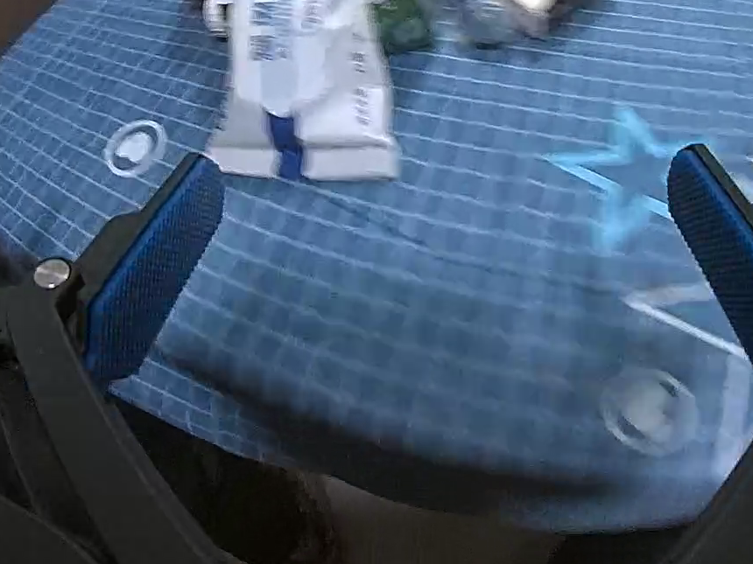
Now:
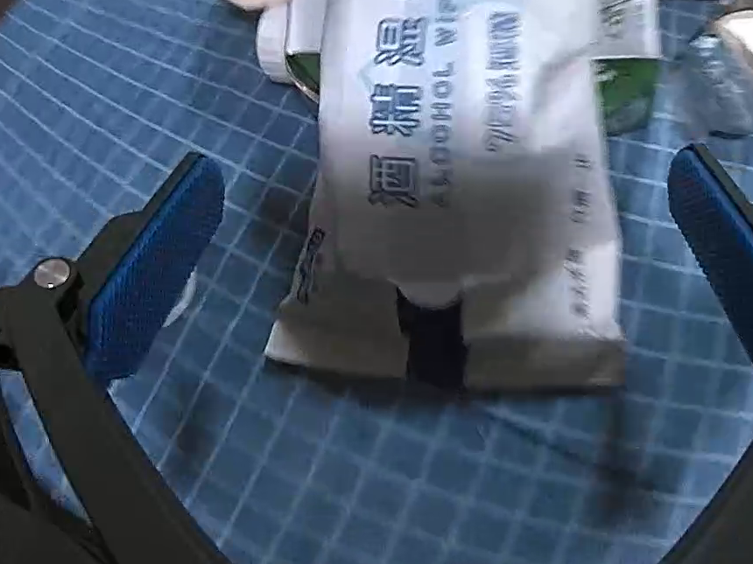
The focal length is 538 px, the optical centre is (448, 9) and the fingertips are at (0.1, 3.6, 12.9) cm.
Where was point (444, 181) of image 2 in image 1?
[284, 45]
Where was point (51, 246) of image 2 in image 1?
[73, 142]
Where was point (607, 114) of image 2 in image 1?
[386, 23]
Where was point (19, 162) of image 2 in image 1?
[51, 104]
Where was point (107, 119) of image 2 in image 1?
[113, 71]
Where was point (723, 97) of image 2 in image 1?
[477, 21]
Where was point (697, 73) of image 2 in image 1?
[463, 9]
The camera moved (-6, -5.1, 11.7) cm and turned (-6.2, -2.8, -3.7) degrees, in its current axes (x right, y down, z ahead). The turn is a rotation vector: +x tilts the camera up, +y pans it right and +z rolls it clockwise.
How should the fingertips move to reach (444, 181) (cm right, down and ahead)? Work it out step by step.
Match in image 1: (284, 45)
Lens distortion: small
Corrected for the turn = (284, 45) rotated by (6.2, 2.8, 3.7) degrees = (312, -23)
Parallax in y = -23 - 181 = -204 px
Pixels from centre = -23 - 9 = -32 px
Depth = (focal length * move down - pixels from centre * move ahead) / parallax = (538 * (-5.1) - (-32) * 11.7) / (-204) = (-2743.8 - (-374.4)) / (-204) = -2369.4 / (-204) = 11.6 cm
Right of the camera ~ -0.1 cm
Down from the camera ~ 3.9 cm
From the fingertips = (right, down, depth) - fingertips = (-0.1, 3.9, 11.6) - (0.1, 3.6, 12.9) = (-0.2, 0.3, -1.3) cm
Would the fingertips close on that exact spot? yes
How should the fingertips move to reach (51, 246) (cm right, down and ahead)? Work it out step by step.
Match in image 1: (73, 142)
Lens distortion: too large to triangulate
Depth by eye ~ 14.0 cm
Right of the camera ~ -14.3 cm
Down from the camera ~ 8.6 cm
From the fingertips = (right, down, depth) - fingertips = (-14.3, 8.6, 14.0) - (0.1, 3.6, 12.9) = (-14.4, 5.0, 1.1) cm
Would the fingertips close on that exact spot? no
